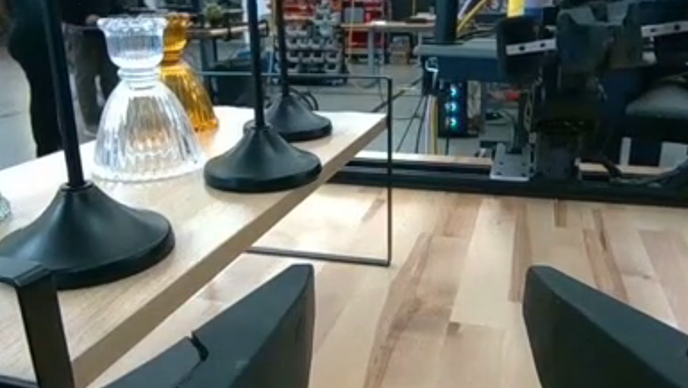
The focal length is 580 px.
**Question:** What is the current distance between the fingertips and the slim black holder located at 97,242? [millimetres] Digits only.
**Answer:** 181

